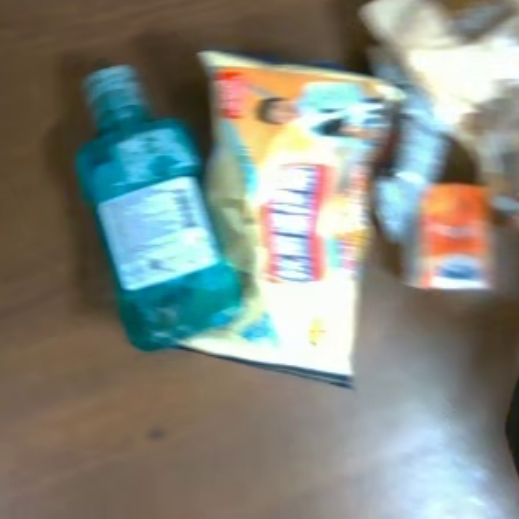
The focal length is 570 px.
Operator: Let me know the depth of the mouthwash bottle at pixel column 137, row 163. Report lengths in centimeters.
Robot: 34.6 centimeters.
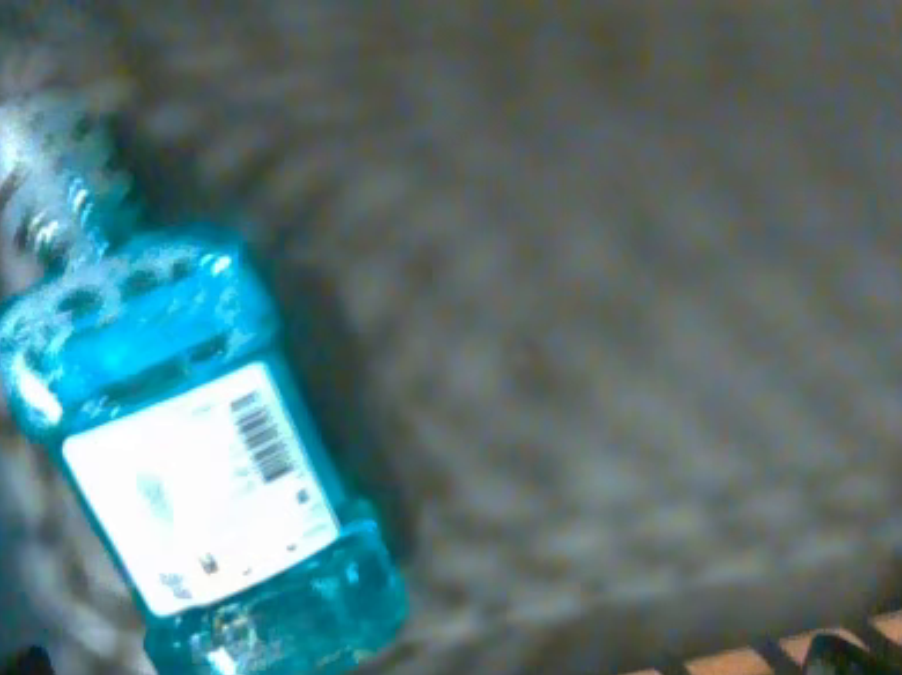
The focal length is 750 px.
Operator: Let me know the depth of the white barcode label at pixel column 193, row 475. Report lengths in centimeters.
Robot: 20.4 centimeters.
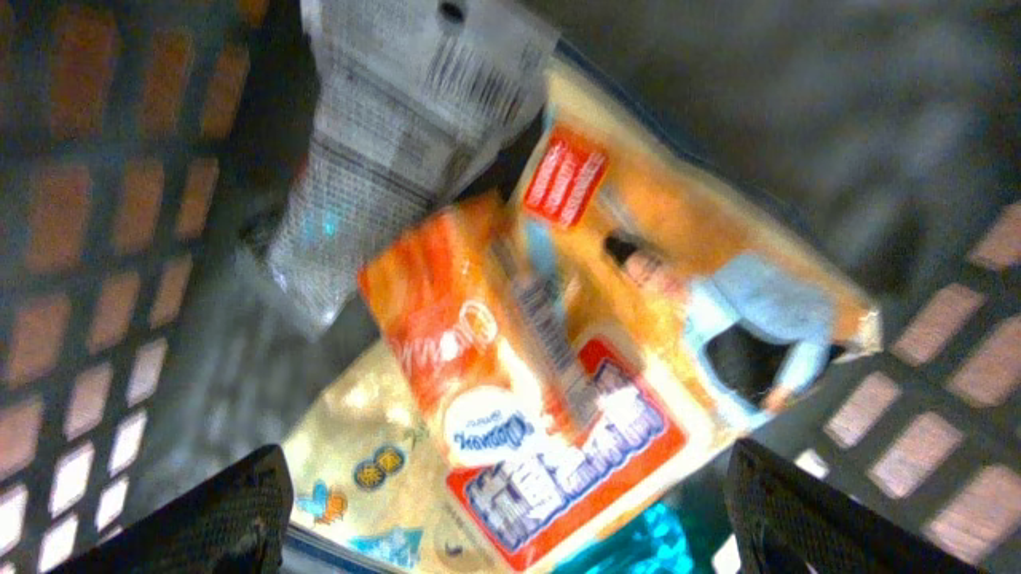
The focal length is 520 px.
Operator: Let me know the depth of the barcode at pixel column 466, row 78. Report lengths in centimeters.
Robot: 15.9 centimeters.
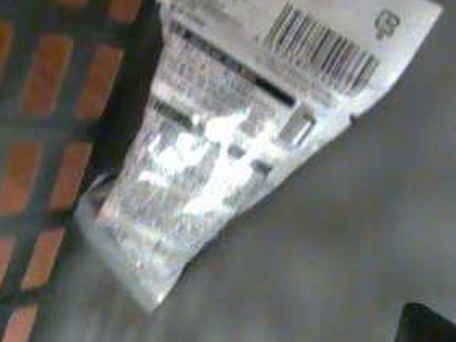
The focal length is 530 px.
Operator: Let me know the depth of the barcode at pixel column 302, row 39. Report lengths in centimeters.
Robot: 14.6 centimeters.
